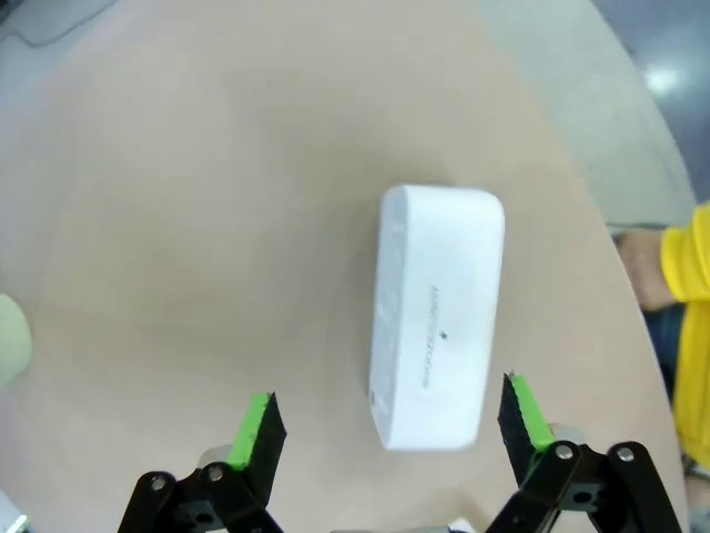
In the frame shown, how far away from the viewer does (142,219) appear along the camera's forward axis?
0.235m

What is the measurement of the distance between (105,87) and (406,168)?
217 mm

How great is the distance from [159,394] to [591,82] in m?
1.495

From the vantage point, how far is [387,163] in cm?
24.6

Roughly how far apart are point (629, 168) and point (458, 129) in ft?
4.387

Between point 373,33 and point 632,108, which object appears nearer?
point 373,33

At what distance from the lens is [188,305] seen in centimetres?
24.6

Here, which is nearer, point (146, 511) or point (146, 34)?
point (146, 511)

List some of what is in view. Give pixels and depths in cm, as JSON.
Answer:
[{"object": "small white box", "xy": [438, 311], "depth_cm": 18.3}]

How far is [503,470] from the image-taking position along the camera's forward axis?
0.935ft

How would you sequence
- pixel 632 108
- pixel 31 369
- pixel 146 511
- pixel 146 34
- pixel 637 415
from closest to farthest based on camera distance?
pixel 146 511, pixel 146 34, pixel 31 369, pixel 637 415, pixel 632 108

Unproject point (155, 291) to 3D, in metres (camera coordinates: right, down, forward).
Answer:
(-0.132, 0.012, 0.242)

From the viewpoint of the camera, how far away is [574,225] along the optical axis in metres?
0.265

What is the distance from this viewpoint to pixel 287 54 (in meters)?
0.230

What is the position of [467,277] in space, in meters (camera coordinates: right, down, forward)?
(0.052, 0.002, 0.183)

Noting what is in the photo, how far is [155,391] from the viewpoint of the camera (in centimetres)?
25.1

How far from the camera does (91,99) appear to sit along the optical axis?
220mm
